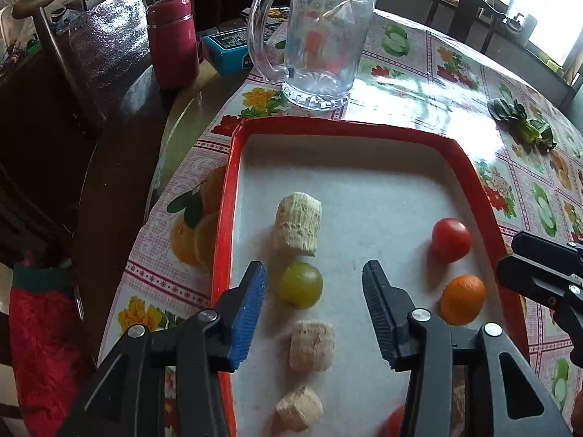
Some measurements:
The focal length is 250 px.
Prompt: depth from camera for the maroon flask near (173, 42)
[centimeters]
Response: 24.6cm

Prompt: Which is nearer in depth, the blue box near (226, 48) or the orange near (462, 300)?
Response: the orange

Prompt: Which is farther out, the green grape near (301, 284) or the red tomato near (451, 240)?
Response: the red tomato

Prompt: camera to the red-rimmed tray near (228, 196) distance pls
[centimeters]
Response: 15.3cm

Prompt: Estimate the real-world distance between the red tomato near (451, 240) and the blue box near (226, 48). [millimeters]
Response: 310mm

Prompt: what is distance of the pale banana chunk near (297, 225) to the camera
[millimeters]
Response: 148mm

